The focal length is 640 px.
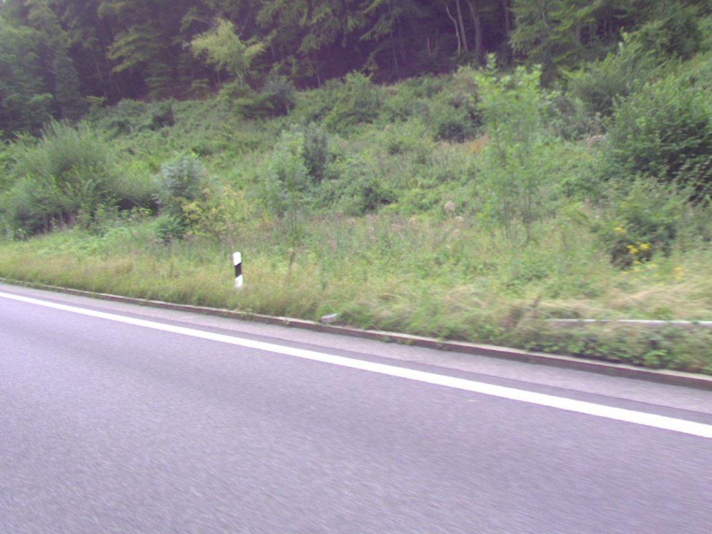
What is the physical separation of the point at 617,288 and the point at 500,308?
1.73m

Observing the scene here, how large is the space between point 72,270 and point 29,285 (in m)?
2.68

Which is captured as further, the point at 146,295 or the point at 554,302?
the point at 146,295

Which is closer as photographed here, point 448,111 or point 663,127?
point 663,127

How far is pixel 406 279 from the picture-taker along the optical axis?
12.0 m

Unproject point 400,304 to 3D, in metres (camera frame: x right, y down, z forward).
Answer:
(0.71, 0.55, 9.81)

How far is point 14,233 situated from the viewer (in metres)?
43.1

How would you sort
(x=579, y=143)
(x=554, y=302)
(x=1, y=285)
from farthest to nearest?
(x=579, y=143)
(x=1, y=285)
(x=554, y=302)

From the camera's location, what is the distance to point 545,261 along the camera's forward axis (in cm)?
1167

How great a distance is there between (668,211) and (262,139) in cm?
5594

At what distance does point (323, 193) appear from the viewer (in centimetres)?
4047

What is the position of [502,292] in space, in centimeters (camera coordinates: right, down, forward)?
(230, 39, 978)

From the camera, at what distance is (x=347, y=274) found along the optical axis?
13.2m

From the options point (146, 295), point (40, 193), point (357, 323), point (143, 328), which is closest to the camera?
point (357, 323)

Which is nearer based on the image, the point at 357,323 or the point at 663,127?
the point at 357,323

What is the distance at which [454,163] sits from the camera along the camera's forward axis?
34.0m

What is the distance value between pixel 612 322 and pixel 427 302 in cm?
300

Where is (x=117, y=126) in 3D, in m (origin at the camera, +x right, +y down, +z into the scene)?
(-25.67, -15.04, 73.66)

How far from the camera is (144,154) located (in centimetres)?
6438

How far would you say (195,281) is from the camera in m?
14.1

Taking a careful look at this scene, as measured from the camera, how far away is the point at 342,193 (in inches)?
1522

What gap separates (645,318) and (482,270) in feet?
17.1

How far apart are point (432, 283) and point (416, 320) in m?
2.87
